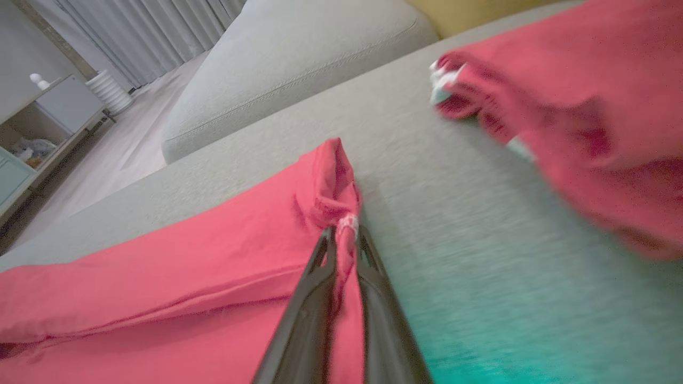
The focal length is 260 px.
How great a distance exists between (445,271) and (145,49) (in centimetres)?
410.6

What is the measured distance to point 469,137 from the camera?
0.141 metres

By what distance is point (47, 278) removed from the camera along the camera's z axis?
18.0 centimetres

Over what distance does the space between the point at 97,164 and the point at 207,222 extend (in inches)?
92.11

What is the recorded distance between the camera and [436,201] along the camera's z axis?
12.3 cm

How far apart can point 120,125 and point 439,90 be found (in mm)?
2998

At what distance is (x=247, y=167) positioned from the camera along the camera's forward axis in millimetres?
204

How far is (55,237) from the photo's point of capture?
0.273 m

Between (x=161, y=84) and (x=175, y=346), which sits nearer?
(x=175, y=346)

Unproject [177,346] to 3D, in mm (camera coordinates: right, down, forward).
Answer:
(-73, 59, 114)

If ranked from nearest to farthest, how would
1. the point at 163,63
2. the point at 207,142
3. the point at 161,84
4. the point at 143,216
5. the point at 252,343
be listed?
1. the point at 252,343
2. the point at 143,216
3. the point at 207,142
4. the point at 161,84
5. the point at 163,63

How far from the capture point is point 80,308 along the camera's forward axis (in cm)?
14.5

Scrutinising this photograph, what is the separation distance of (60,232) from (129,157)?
169.9cm

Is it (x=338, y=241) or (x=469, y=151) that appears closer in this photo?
(x=338, y=241)

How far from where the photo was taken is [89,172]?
173.6cm

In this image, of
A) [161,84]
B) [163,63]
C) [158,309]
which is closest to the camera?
[158,309]

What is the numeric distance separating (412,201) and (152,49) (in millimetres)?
4039

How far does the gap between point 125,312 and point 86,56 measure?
12.670ft

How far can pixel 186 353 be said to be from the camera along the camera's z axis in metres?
0.110

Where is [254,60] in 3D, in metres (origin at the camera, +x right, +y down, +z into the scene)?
(-0.161, -0.282, 0.478)

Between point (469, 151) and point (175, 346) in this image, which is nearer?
point (175, 346)

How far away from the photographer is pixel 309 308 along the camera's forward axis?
2.76 inches

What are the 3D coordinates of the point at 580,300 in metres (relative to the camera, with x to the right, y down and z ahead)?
(0.077, 0.028, 0.082)
